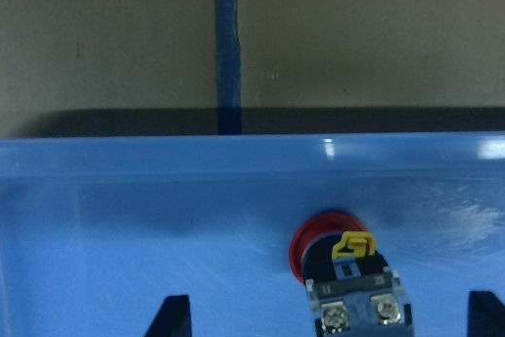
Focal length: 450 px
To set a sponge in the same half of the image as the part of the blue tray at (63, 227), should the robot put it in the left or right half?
Left
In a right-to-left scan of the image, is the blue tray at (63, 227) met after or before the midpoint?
After
